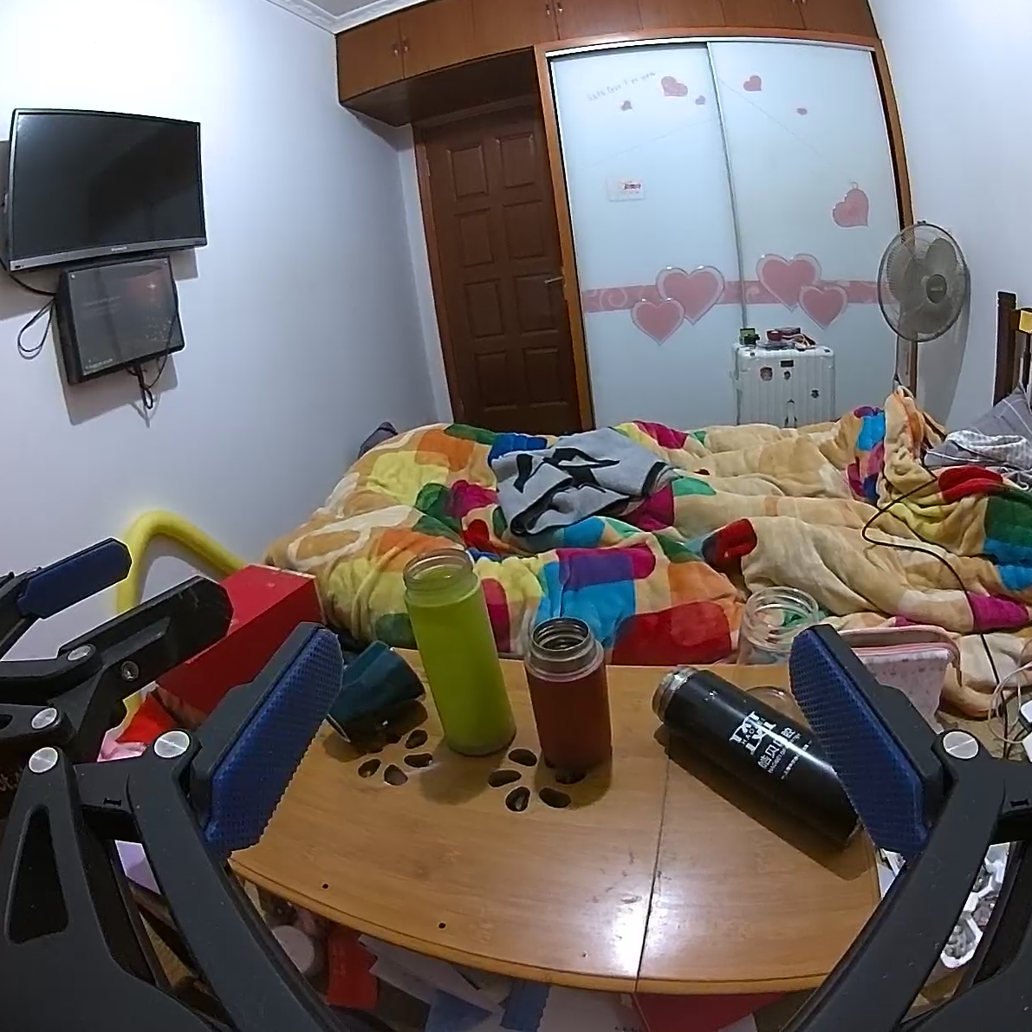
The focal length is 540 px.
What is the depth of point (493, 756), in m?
0.415
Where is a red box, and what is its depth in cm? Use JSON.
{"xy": [271, 600], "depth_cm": 68.5}
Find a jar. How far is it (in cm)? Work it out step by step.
Position in the image: (565, 665)
Endpoints: (531, 700), (607, 689)
Apparent size = √((607 − 531)² + (700 − 689)²) = 77 px
Actual size ≈ 5.6 cm
Distance from the camera = focal length × actual size ÷ apparent size = 540 × 5.6 ÷ 77 = 39.3 cm
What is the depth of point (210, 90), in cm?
117.7
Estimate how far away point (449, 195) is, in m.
2.662
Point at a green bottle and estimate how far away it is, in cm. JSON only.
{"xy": [450, 619], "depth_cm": 37.2}
